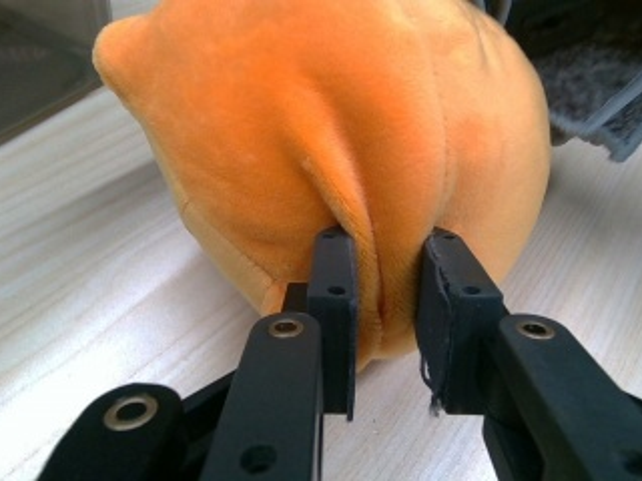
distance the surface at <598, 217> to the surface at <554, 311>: 0.08 m
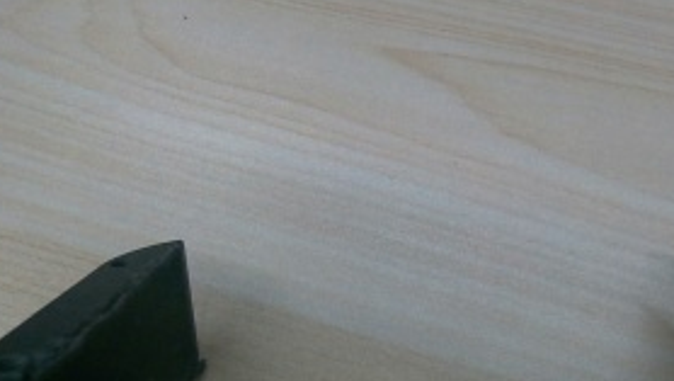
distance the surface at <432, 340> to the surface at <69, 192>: 0.08 m
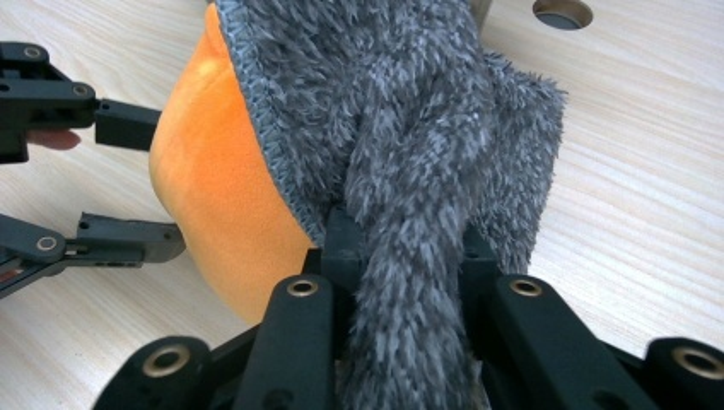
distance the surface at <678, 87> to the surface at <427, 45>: 0.29 m
